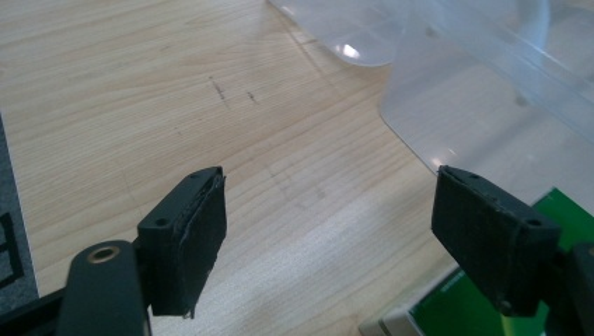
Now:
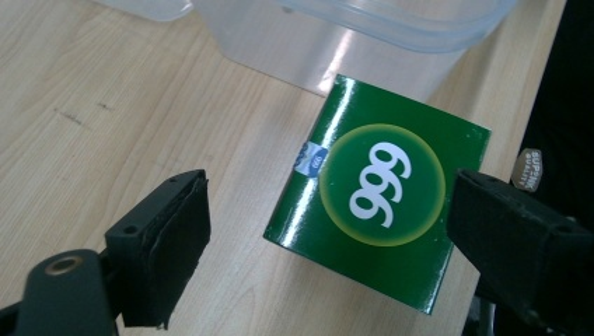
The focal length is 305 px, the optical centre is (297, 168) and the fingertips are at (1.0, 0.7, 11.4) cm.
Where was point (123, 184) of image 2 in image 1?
[227, 168]
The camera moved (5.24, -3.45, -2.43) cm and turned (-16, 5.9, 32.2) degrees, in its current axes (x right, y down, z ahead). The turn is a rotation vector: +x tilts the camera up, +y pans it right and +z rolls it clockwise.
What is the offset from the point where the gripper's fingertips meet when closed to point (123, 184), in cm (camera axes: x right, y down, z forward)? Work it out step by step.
Match in image 1: (227, 168)
Lens distortion: small
With the camera's turn undone = (227, 168) rotated by (16, -5.9, -32.2) degrees = (180, 133)
Shift in x = 180 − 123 = 57 px
Pixels from centre = 180 − 297 = -117 px
Depth = (focal length × move right − pixels from centre × move ahead) ÷ shift = (305 × 5.24 − (-117) × (-2.43)) ÷ 57 = (1598.2 − 284.31) ÷ 57 = 1313.89 ÷ 57 = 23.1 cm
Right of the camera = (x − centre x) × depth ÷ focal length = (123 − 297) × 23.1 ÷ 305 = -13.2 cm
Down from the camera = (y − centre y) × depth ÷ focal length = (184 − 168) × 23.1 ÷ 305 = 1.2 cm
From the fingertips = (right, down, depth) − fingertips = (-13.2, 1.2, 23.1) − (1.0, 0.7, 11.4) = (-14.2, 0.5, 11.7) cm
Between the fingers? no
